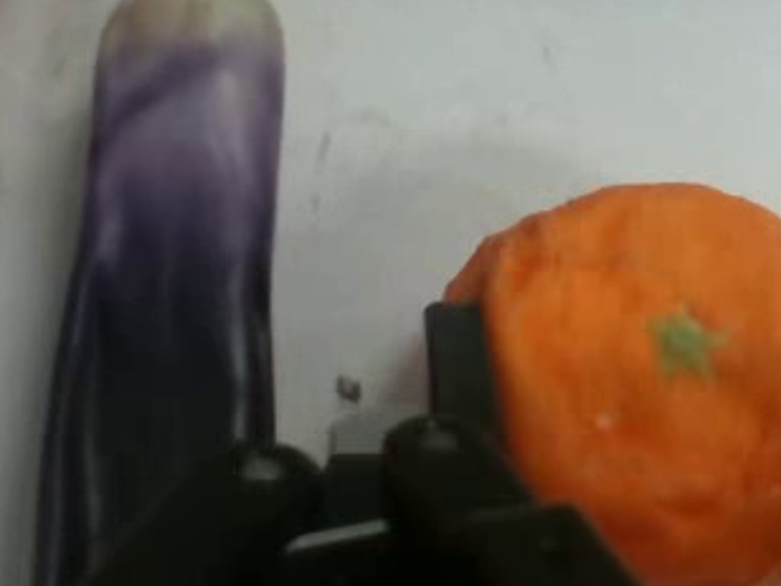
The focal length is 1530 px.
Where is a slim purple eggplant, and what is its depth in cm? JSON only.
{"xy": [163, 369], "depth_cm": 21.1}
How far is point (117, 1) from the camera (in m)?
0.26
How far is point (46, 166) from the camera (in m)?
0.25
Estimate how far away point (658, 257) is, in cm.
17.7
